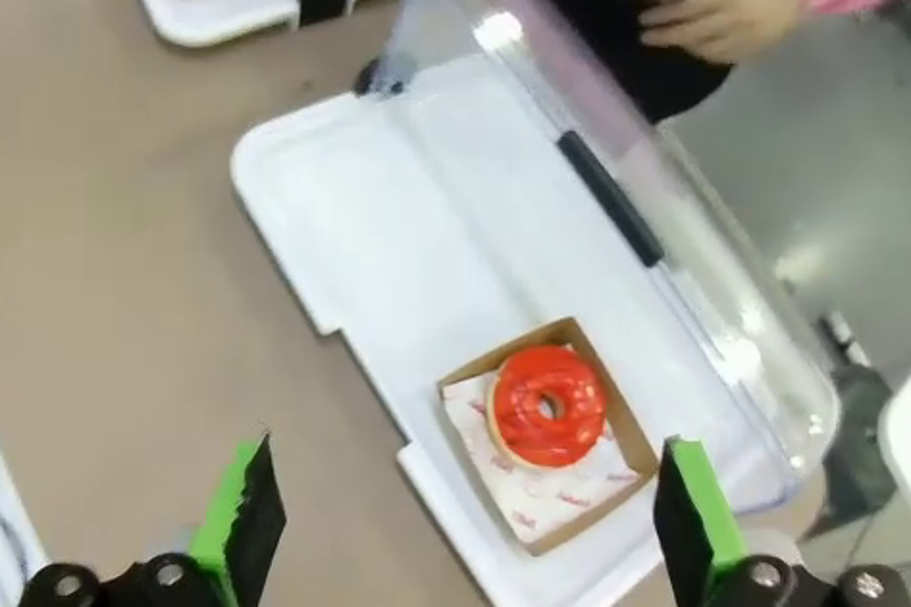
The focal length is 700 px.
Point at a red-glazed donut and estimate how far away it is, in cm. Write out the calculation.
Location: (549, 401)
Edges: (541, 464), (552, 347)
Apparent size = sqrt((552 - 541)^2 + (464 - 347)^2) = 118 px
Actual size ≈ 8.9 cm
Distance from the camera = focal length * actual size / apparent size = 700 * 8.9 / 118 = 52.8 cm
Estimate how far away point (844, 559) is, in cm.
157.8
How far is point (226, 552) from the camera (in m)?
0.10
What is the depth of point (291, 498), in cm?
46.2
